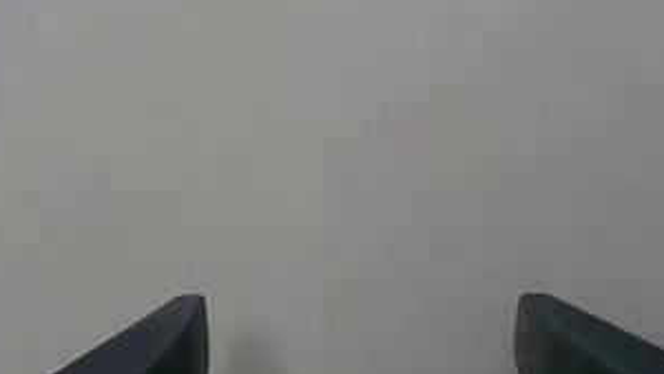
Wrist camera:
**Give the depth of point column 399, row 251 relative to the camera.
1: 83 mm 2: 204 mm 3: 130 mm 4: 53 mm**
3: 130 mm

**how far is it point column 457, row 54 to point column 136, row 304
1: 56 mm 2: 27 mm 3: 82 mm 4: 39 mm**
3: 82 mm

**Need depth of point column 32, row 286 from the camera.
1: 189 mm 2: 130 mm**
2: 130 mm

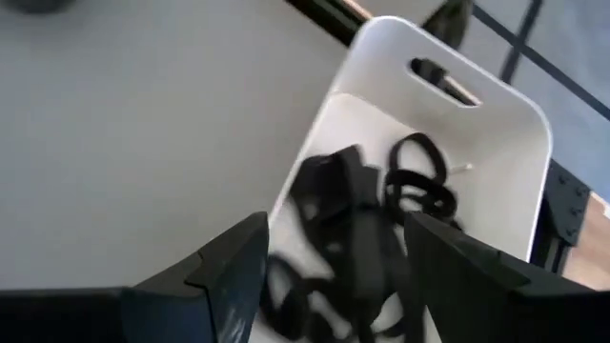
**Give the depth of point column 338, row 163 relative to the camera.
1: 91 mm 2: 409 mm 3: 193 mm 4: 868 mm**
3: 193 mm

**how far is it point column 274, row 122 to point column 549, row 45
1: 3756 mm 2: 1993 mm**
2: 1993 mm

**Need depth of point column 294, row 128 from the camera.
1: 1012 mm 2: 233 mm 3: 381 mm 4: 621 mm**
2: 233 mm

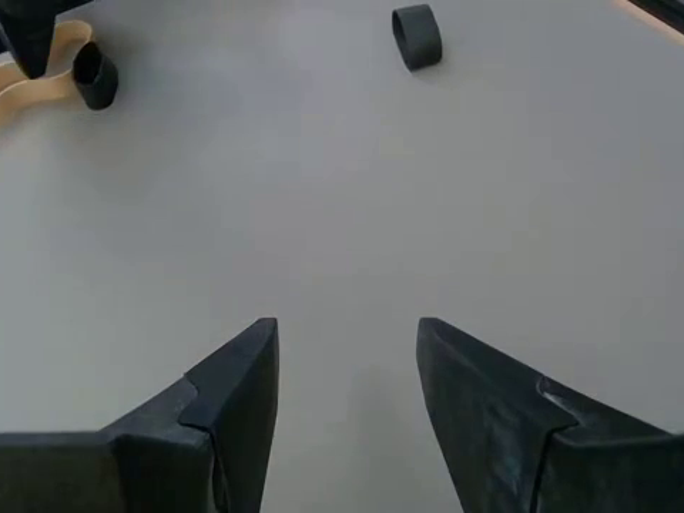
**Give the depth of point column 496, row 317 relative to the camera.
1: 199 mm 2: 428 mm**
1: 199 mm

**how far is it point column 223, row 116 to point column 649, row 37
1: 367 mm 2: 184 mm 3: 260 mm 4: 130 mm**
3: 260 mm

**Need depth of point column 462, row 27 from the camera.
1: 311 mm 2: 632 mm**
1: 311 mm

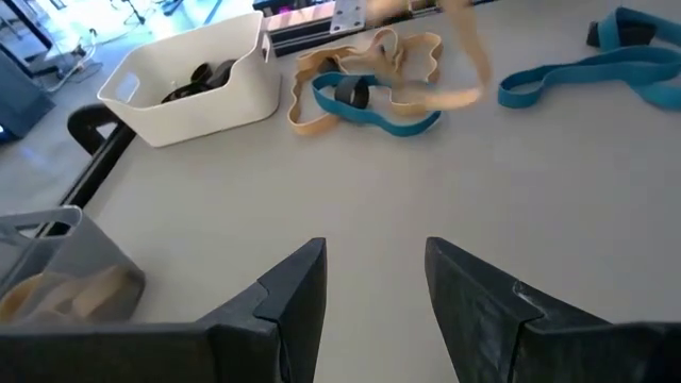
**Give the depth of point column 192, row 218 relative to the camera.
1: 1079 mm 2: 186 mm 3: 335 mm 4: 601 mm**
3: 335 mm

**how far is it point column 287, row 215 to point column 54, row 62
1: 6255 mm 2: 4011 mm**
2: 4011 mm

**Need depth of point column 287, row 215 from the camera.
1: 307 mm 2: 653 mm**
1: 307 mm

